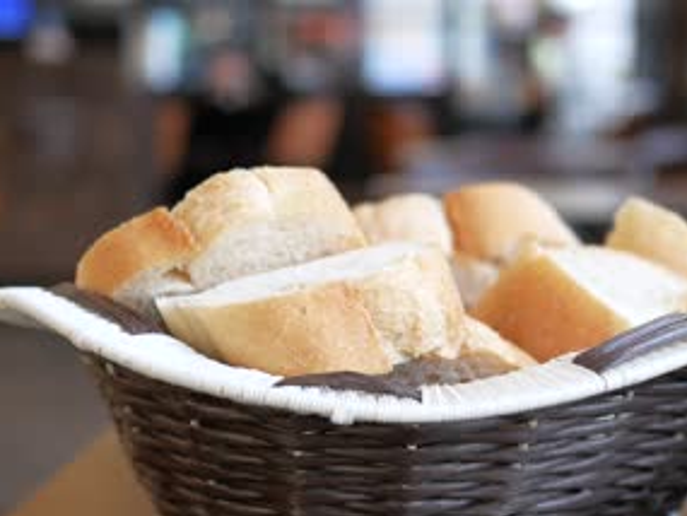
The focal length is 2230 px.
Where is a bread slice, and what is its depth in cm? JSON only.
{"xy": [329, 314], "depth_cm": 66.5}
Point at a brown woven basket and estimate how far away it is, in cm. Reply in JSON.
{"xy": [427, 447], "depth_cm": 65.5}
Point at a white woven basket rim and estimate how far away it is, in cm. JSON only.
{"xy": [442, 401], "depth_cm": 63.9}
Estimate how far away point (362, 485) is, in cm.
66.3
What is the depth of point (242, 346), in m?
0.670
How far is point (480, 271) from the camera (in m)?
0.785
